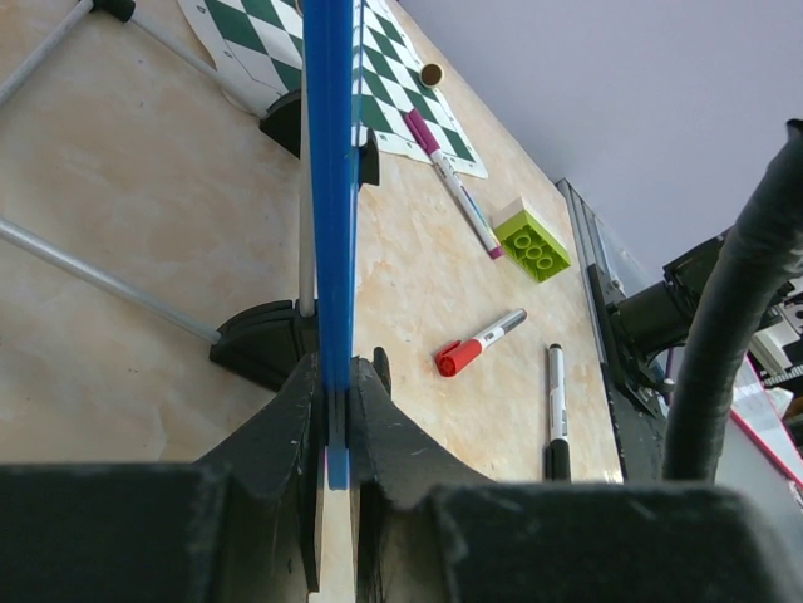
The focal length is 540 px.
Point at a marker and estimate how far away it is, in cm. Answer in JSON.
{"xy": [415, 122], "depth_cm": 45.1}
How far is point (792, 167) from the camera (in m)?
0.064
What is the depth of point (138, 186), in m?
0.208
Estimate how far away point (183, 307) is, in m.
0.195
